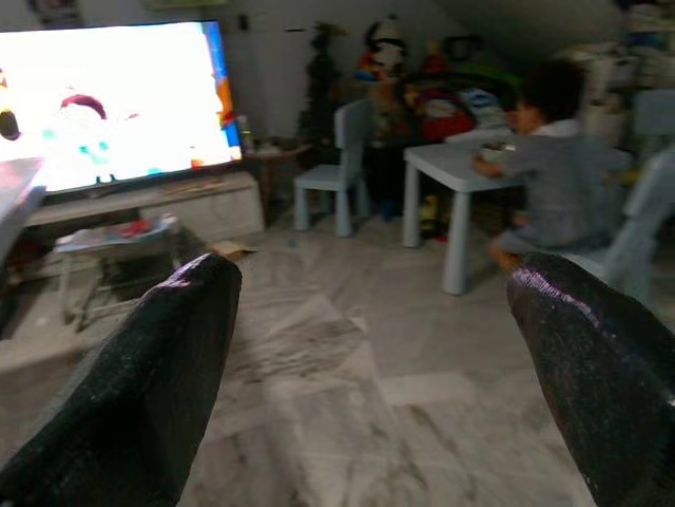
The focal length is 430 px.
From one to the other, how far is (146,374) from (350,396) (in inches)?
48.46

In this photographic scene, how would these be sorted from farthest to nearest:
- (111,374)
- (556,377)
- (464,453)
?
(464,453) > (556,377) > (111,374)

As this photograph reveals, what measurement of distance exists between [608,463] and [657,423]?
1.6cm

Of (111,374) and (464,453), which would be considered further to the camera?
(464,453)

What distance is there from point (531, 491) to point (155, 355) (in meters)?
1.133

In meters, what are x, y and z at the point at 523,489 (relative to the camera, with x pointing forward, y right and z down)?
(0.964, 0.418, 0.529)

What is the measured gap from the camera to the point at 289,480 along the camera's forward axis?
3.304 feet

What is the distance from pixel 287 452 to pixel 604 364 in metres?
1.124

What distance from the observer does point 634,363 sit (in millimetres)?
63

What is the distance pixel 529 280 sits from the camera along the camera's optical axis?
0.305 feet

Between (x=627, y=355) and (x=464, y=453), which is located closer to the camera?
(x=627, y=355)

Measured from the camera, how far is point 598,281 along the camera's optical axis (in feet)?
0.267

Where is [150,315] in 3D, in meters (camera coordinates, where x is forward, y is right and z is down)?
(0.068, -0.030, 0.010)

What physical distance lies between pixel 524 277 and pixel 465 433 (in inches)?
44.76

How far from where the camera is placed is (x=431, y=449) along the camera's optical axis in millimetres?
1062

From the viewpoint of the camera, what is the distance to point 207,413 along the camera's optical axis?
0.277 ft

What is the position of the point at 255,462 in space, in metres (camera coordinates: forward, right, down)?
(1.051, -0.202, 0.510)

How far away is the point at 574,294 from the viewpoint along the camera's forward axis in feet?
0.258

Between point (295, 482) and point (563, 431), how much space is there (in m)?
1.055

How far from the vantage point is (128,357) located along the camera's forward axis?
0.062 metres

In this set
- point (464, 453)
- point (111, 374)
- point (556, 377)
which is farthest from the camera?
point (464, 453)

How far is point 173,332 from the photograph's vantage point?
6.9 centimetres

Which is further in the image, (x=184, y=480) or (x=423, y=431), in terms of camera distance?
(x=423, y=431)
